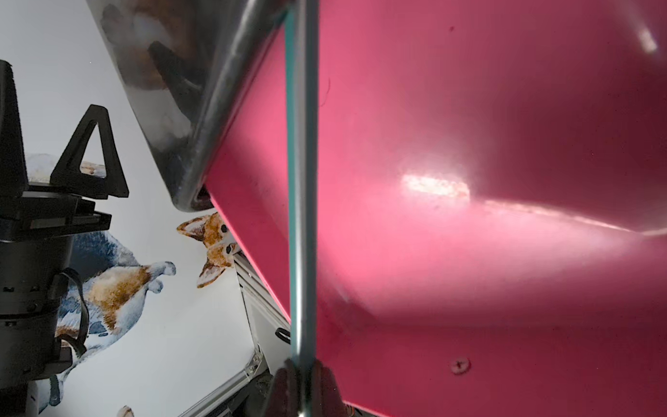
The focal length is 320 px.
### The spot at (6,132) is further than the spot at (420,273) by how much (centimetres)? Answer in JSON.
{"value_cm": 4.6}

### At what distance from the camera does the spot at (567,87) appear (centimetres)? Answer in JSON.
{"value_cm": 7.7}

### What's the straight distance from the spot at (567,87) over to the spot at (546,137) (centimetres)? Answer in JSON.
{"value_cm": 1.2}

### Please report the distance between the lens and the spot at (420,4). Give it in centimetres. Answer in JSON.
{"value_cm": 8.6}

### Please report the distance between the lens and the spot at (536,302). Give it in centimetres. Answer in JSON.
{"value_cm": 10.7}

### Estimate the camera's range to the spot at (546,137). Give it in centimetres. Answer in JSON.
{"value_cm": 8.4}

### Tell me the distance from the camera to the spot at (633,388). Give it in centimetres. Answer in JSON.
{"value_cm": 8.3}

